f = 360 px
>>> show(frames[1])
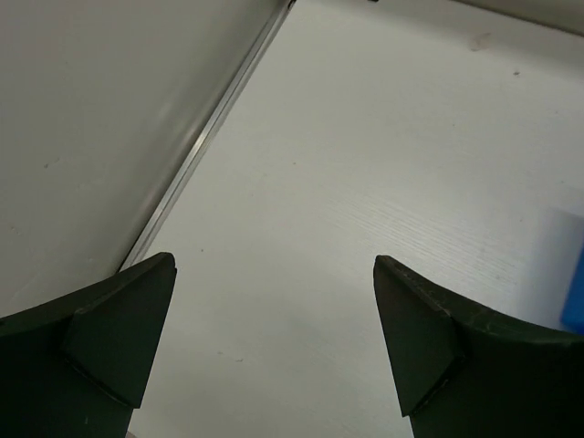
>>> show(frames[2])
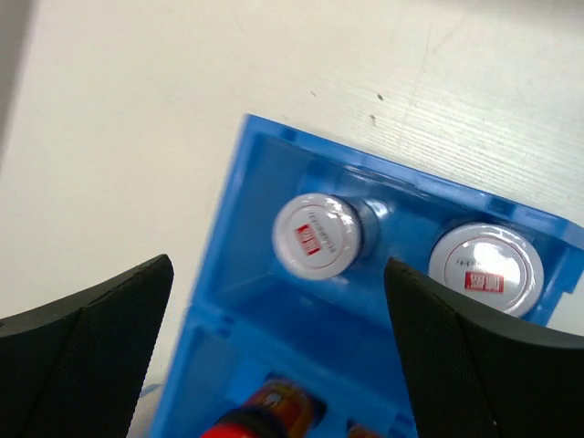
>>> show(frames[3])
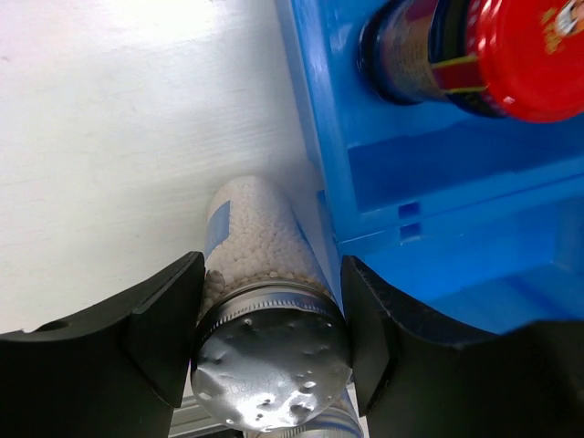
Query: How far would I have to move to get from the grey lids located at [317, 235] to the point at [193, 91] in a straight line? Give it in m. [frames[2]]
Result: 0.253m
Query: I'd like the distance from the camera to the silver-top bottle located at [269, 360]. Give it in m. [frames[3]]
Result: 0.115m
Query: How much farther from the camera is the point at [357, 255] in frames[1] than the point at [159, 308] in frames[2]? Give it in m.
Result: 0.297m
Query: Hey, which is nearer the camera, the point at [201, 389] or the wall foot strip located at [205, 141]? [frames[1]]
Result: the point at [201, 389]
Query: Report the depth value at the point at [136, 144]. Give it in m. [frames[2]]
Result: 0.435m
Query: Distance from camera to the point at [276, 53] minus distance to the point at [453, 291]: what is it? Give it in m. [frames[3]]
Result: -0.091m
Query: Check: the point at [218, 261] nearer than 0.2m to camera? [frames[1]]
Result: no
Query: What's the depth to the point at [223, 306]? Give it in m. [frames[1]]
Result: 0.445m
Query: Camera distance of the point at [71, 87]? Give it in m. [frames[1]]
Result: 0.339m
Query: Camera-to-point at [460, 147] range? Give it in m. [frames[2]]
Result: 0.300m
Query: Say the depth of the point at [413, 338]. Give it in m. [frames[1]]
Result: 0.101m
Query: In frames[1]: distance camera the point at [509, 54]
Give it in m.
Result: 0.466m
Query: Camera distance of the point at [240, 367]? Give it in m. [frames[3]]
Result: 0.114m
